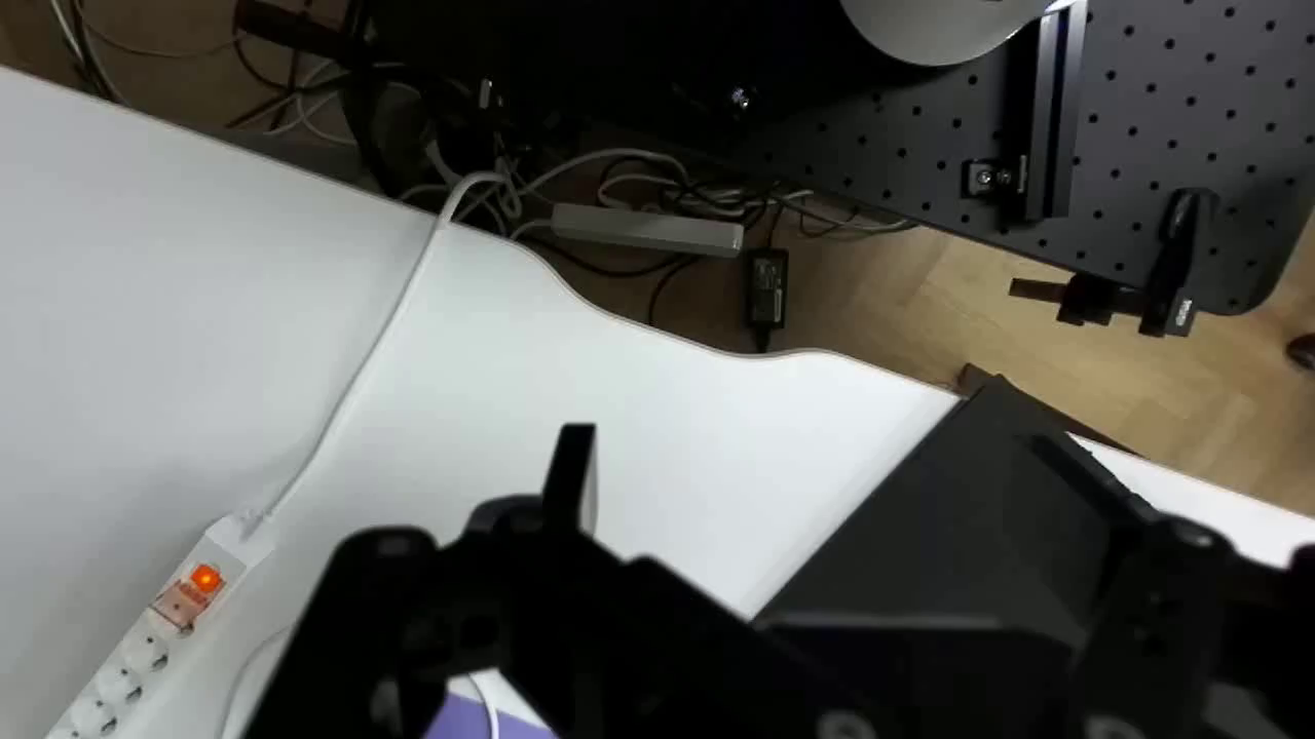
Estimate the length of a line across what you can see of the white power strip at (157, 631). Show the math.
Actual size ≈ 5.6 cm
Edges: (139, 617), (192, 659)
Size in the image = sqrt((192 - 139)^2 + (659 - 617)^2) = 68 px
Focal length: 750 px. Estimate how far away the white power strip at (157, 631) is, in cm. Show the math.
Distance = focal length * actual size / size in the image = 750 * 5.6 / 68 = 61.8 cm
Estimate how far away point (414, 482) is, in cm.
63.7
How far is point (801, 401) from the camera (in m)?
0.614
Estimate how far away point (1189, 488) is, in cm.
62.2
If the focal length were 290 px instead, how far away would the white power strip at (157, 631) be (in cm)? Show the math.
Distance = focal length * actual size / size in the image = 290 * 5.6 / 68 = 23.9 cm
